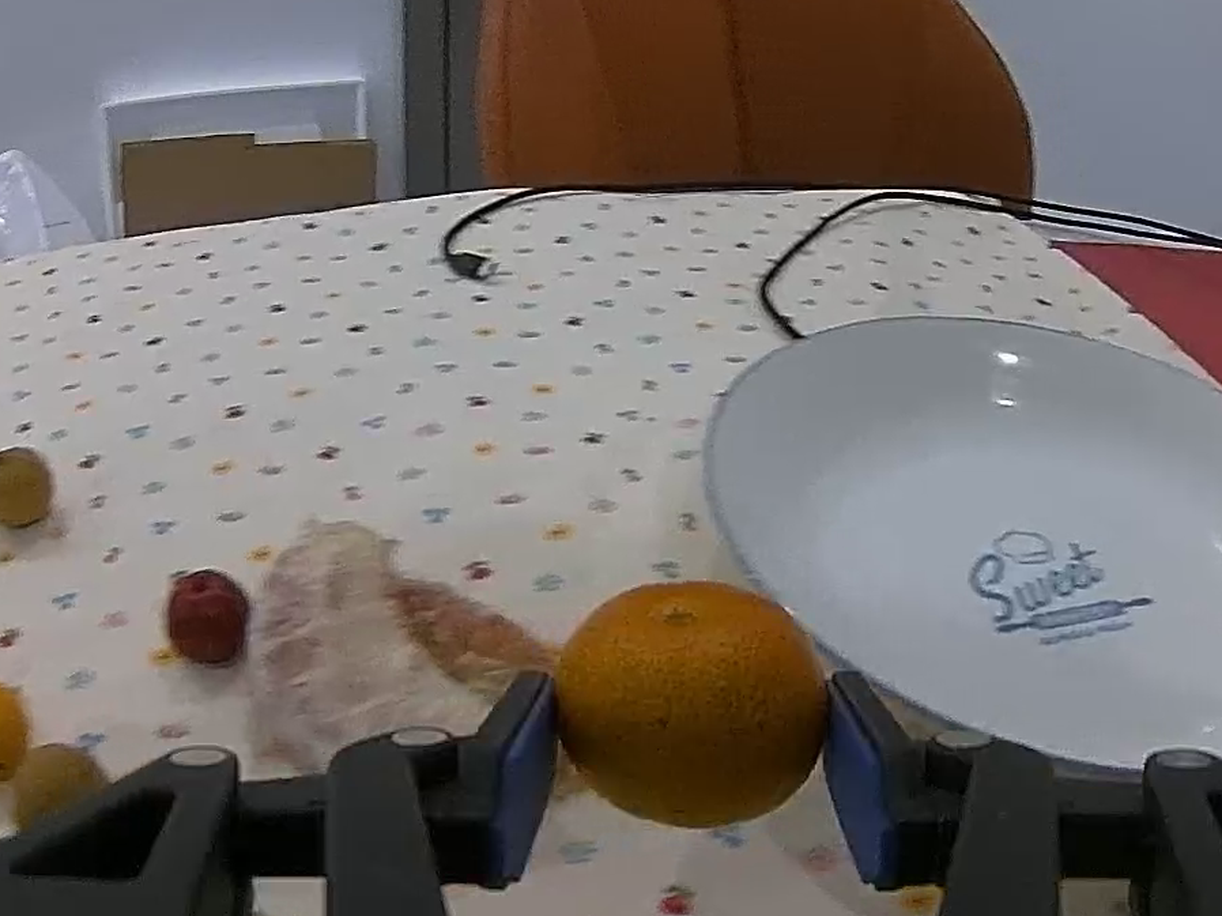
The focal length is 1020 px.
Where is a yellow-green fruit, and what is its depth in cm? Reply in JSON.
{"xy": [52, 777], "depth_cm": 17.9}
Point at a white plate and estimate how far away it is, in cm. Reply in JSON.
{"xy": [1028, 524], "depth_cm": 31.1}
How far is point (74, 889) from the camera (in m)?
0.063
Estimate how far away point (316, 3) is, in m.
1.462
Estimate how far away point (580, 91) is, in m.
0.585
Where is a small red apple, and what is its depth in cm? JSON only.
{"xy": [203, 617], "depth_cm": 23.5}
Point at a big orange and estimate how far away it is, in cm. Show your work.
Pixel: (687, 690)
Opposite edges: (690, 583), (690, 826)
Apparent span = 826 - 583 = 243 px
Real span: about 3.5 cm
Distance = focal length * real span / apparent span = 1020 * 3.5 / 243 = 14.7 cm
